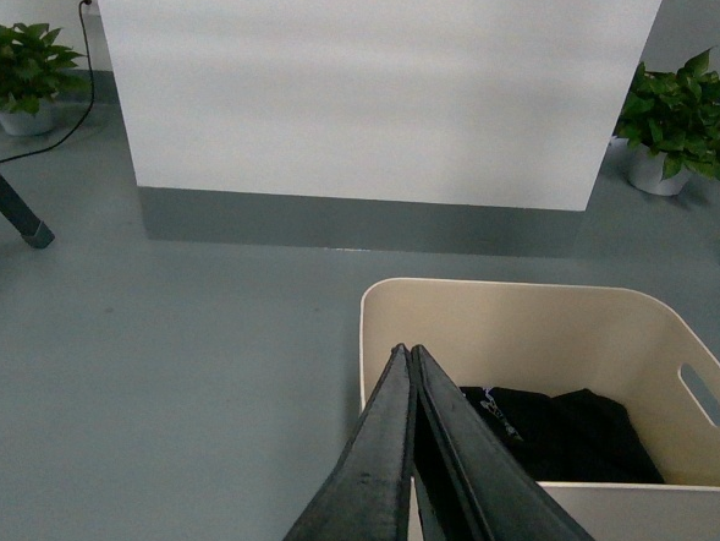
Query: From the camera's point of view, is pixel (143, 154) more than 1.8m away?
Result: nope
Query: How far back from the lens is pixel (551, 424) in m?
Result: 0.612
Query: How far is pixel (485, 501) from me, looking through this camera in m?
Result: 0.061
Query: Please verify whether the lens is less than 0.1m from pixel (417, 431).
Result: yep
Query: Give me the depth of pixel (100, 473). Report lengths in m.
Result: 0.585
